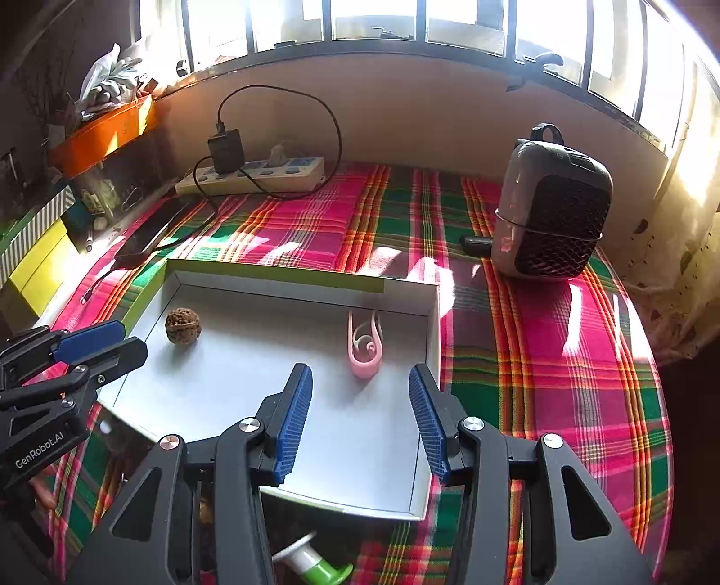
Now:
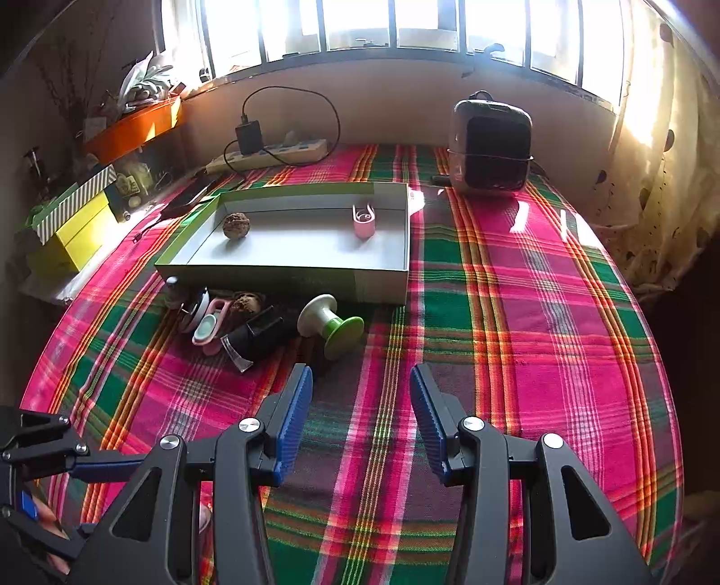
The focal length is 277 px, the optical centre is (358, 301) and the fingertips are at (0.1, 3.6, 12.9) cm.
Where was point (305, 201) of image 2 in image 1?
[283, 289]
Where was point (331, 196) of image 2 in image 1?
[320, 288]
